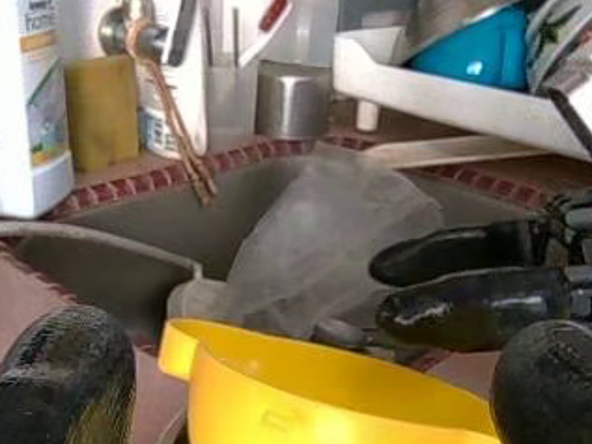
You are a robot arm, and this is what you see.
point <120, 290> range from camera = 650 mm.
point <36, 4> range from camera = 527 mm.
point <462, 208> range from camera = 733 mm.
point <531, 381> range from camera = 93 mm.
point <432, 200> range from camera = 723 mm.
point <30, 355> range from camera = 83 mm.
